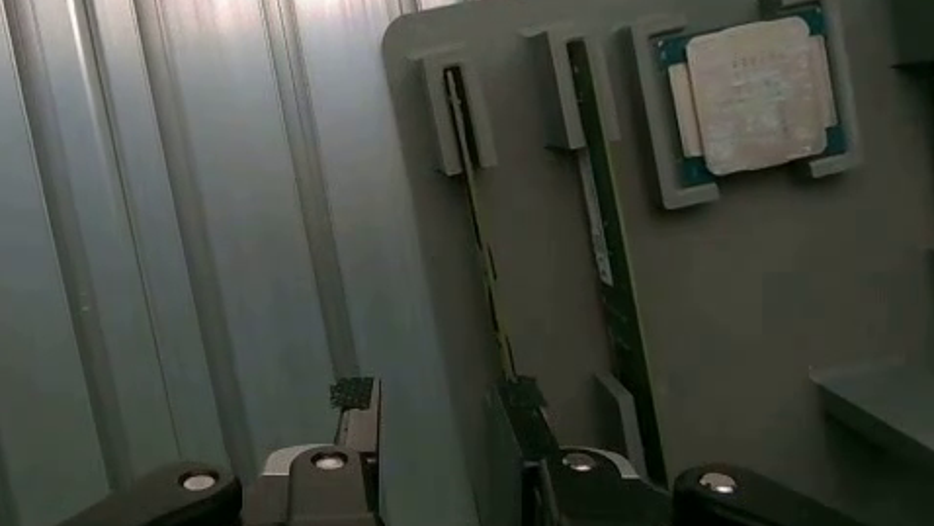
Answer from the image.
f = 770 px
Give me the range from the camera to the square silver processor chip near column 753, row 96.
23.1 centimetres.
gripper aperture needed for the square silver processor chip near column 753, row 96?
4.8 centimetres.
